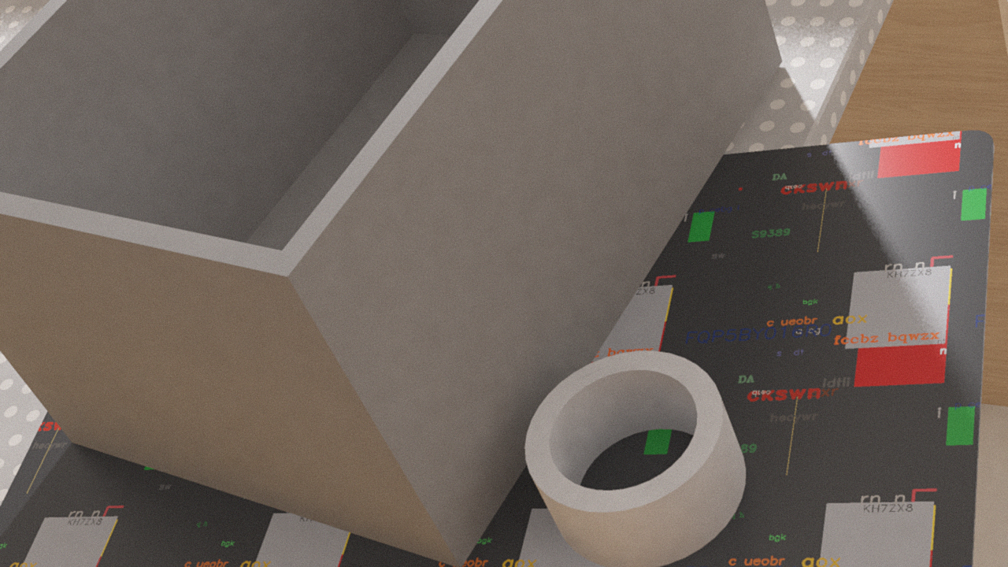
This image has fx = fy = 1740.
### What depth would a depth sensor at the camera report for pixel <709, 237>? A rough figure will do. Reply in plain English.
That's 40 in.

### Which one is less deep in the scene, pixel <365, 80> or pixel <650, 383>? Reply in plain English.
Pixel <650, 383> is the nearer one.

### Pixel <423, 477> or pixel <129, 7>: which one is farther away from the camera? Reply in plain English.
It would be pixel <129, 7>.

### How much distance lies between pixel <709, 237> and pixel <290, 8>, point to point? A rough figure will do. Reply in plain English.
Estimated: 13 in.

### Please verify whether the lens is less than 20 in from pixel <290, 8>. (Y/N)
N

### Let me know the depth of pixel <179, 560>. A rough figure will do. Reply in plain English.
About 38 in.

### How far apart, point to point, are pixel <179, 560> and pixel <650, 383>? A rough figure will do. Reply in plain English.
It comes to 11 in.

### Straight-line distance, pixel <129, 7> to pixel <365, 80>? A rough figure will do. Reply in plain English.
That's roughly 9 in.

